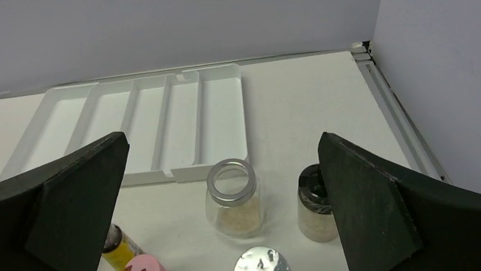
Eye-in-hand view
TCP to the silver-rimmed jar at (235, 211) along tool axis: 82 millimetres
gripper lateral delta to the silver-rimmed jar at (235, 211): right 19 millimetres
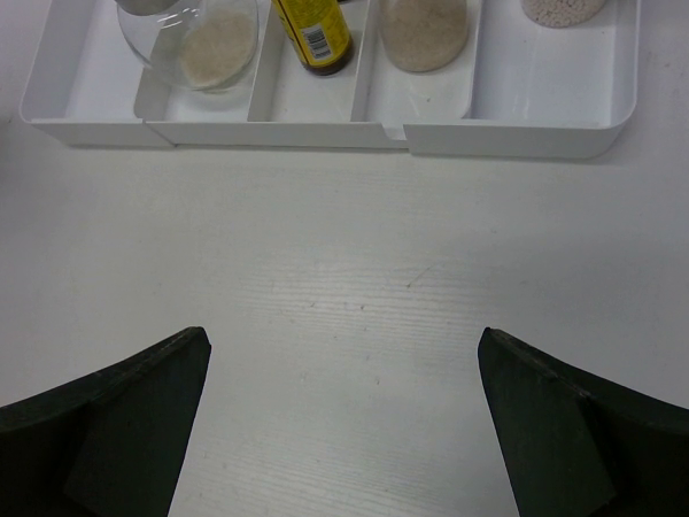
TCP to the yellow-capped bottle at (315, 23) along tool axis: 248 millimetres
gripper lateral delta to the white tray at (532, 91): right 133 millimetres
